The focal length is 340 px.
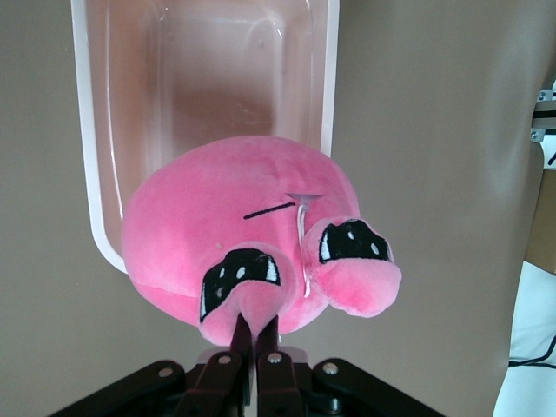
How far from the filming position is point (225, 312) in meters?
0.16

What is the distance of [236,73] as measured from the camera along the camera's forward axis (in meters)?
0.45

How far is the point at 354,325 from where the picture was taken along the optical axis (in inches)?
22.21

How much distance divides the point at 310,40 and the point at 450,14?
241mm

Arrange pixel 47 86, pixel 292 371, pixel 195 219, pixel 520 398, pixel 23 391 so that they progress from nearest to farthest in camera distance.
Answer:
pixel 292 371, pixel 195 219, pixel 47 86, pixel 23 391, pixel 520 398

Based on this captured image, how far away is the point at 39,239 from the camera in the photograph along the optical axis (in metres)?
0.45

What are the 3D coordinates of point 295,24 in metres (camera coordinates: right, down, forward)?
(0.020, -0.239, 0.432)

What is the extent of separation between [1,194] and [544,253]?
827 millimetres

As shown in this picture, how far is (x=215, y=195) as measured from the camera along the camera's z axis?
0.22 m

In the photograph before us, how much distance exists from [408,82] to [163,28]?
1.131ft

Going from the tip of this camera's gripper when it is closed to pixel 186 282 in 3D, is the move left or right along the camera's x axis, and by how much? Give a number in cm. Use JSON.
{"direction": "left", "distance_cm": 4.5}

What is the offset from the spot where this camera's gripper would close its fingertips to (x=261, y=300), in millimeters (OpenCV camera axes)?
(3, -19, -11)

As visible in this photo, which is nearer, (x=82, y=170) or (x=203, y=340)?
(x=82, y=170)

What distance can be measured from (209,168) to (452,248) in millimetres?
482

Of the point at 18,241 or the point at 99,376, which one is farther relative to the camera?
the point at 99,376

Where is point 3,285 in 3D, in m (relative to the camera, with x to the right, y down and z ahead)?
(-0.383, 0.104, 0.460)

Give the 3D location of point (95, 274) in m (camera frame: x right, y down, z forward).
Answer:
(-0.263, 0.093, 0.477)

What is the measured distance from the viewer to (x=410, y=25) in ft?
1.55

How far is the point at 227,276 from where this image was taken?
0.17 m

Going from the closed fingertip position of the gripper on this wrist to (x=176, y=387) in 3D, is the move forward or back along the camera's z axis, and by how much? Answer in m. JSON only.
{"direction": "back", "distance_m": 0.057}

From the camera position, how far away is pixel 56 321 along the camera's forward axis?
19.00 inches

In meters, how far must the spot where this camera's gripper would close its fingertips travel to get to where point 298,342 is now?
0.42

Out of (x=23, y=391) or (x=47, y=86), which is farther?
(x=23, y=391)

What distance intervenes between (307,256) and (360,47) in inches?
15.61

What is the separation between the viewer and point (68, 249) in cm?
46.3

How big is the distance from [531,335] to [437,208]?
34.2 centimetres

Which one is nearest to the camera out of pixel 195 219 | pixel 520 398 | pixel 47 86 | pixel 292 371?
pixel 292 371
